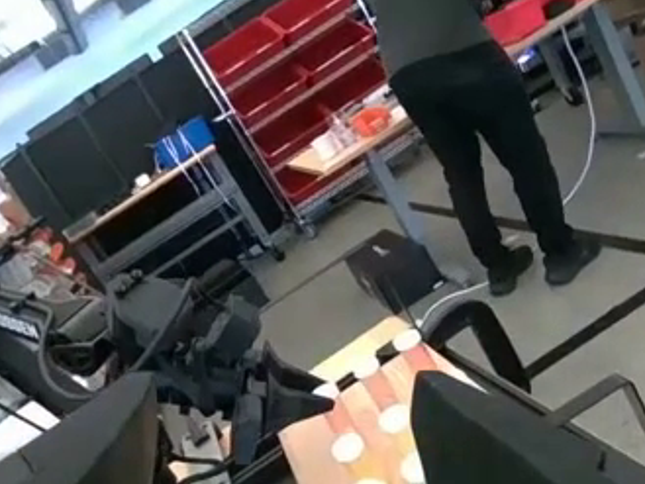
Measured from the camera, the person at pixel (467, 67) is 2.3 meters away.
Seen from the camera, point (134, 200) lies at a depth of 4.3 meters.
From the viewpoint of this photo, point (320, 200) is 4.8 meters away.
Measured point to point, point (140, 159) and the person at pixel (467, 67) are 2.8 meters apart.
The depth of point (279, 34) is 4.4 meters.
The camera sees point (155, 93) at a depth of 4.4 meters.
